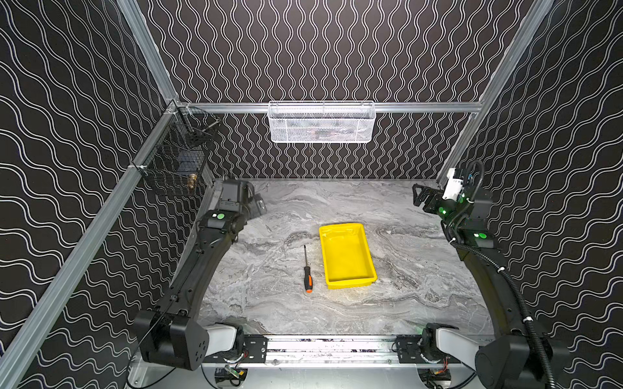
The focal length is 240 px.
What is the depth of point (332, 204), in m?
1.141
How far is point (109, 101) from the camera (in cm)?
65.1
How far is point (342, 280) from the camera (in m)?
0.841
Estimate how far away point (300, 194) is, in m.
1.187
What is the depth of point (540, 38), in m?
0.726
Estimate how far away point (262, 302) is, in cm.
85.9
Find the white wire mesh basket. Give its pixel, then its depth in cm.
(329, 122), 61.6 cm
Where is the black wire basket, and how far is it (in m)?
(175, 163), 0.958 m
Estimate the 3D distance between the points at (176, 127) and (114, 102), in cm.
32.6
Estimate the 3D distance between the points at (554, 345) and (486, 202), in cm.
28.0
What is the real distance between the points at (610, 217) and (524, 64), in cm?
53.8
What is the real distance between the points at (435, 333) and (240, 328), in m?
0.541
